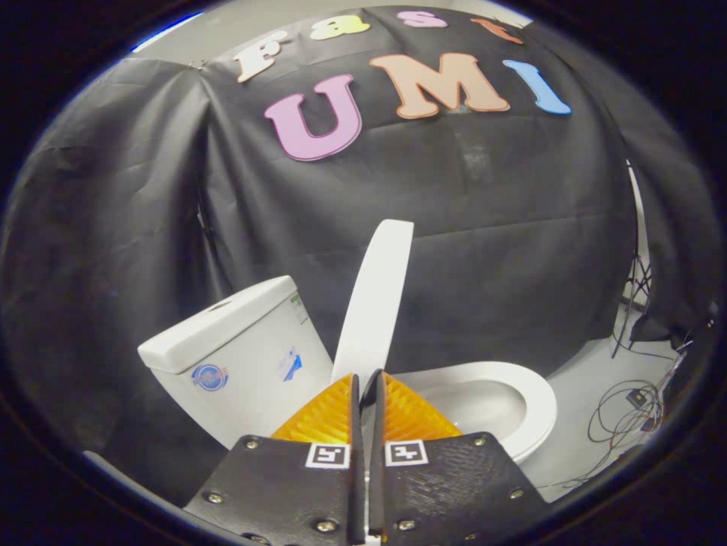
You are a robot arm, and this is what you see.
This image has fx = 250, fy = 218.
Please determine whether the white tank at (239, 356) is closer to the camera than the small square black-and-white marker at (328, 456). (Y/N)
N
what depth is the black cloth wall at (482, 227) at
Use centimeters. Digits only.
57.5
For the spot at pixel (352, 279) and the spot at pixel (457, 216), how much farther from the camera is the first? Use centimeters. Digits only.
11.6
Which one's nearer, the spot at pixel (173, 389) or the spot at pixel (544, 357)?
spot at pixel (173, 389)
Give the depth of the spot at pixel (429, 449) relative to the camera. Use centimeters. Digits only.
6.0
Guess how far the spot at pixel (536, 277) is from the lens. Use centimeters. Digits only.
56.7
